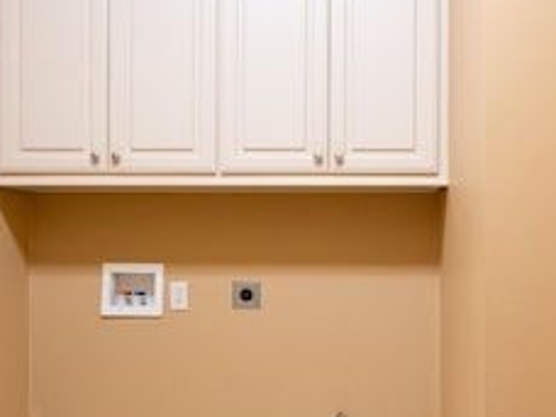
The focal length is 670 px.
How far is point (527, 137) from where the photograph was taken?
1689 mm

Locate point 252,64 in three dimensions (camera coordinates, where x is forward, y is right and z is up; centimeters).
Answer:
(265, -8, 53)

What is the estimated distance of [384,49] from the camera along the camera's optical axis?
257 cm

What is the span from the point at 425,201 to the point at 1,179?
1.66 metres

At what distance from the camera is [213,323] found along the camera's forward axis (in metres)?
2.92

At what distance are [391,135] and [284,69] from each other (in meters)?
0.48

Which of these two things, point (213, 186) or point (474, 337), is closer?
point (474, 337)

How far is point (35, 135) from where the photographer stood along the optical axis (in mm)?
2732

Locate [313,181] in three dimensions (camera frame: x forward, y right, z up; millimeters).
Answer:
(2594, 150, 95)

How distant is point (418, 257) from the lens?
9.28 ft

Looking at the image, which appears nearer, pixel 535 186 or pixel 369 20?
pixel 535 186

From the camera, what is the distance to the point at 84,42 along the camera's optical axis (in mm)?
2730

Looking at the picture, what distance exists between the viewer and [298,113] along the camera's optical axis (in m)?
2.60

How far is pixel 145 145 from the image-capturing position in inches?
105

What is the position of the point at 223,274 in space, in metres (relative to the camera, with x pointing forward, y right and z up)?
(2.93, -0.22, -0.29)

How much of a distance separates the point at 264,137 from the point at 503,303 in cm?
124

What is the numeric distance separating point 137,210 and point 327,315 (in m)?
0.92

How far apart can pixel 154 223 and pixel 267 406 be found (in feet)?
3.01

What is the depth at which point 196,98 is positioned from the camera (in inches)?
105

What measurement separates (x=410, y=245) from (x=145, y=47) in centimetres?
131

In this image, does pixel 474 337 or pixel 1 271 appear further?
pixel 1 271
